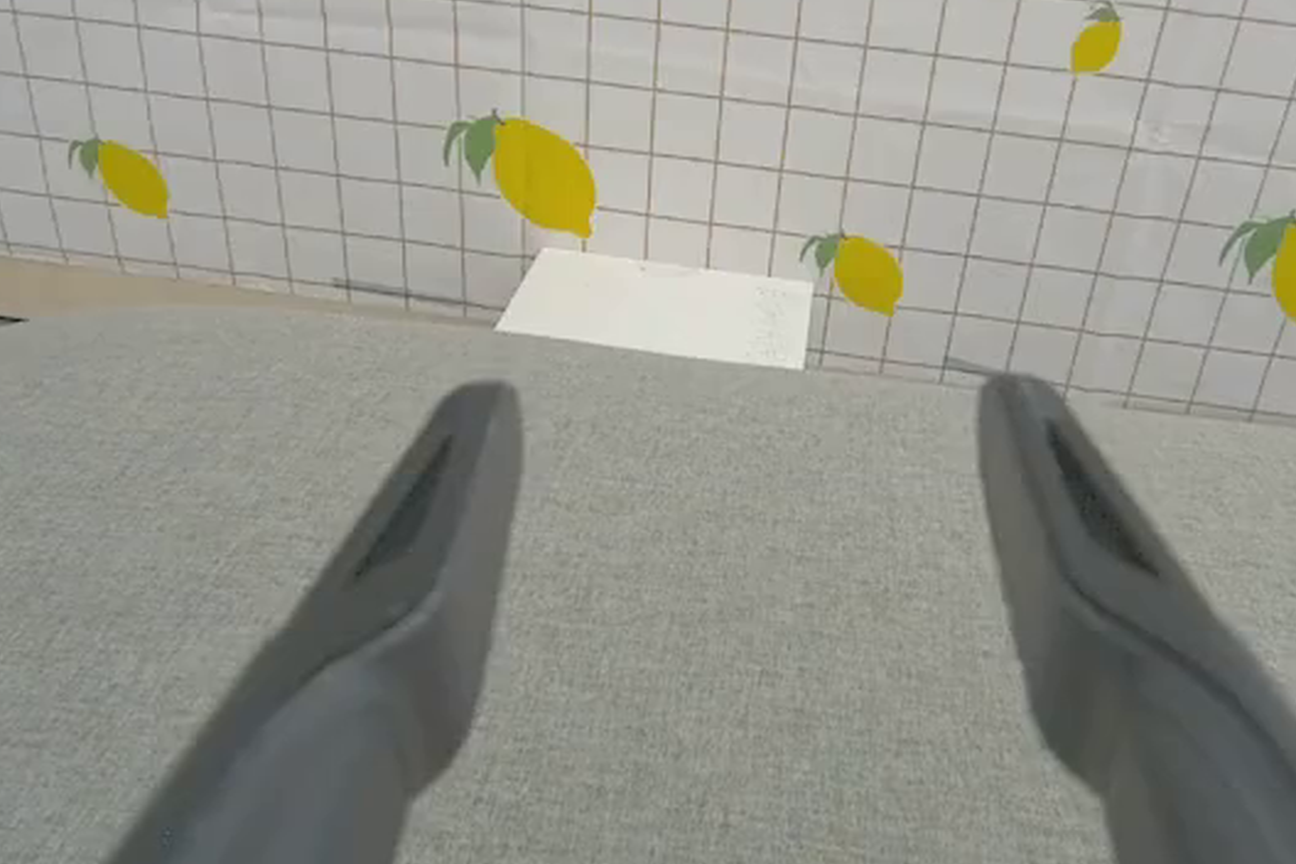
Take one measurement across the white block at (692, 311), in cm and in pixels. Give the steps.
Actual span ~ 22.0 cm
Opposite edges: (516, 288), (808, 327)
Apparent span = sqrt((808 - 516)**2 + (327 - 288)**2) = 295 px
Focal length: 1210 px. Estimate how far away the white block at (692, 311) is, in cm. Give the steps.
Depth = focal length * actual span / apparent span = 1210 * 22.0 / 295 = 90.2 cm
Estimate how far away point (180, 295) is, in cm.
102.9
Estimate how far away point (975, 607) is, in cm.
31.7
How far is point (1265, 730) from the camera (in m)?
0.075
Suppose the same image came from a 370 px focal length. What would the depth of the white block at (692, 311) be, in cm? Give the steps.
Depth = focal length * actual span / apparent span = 370 * 22.0 / 295 = 27.6 cm
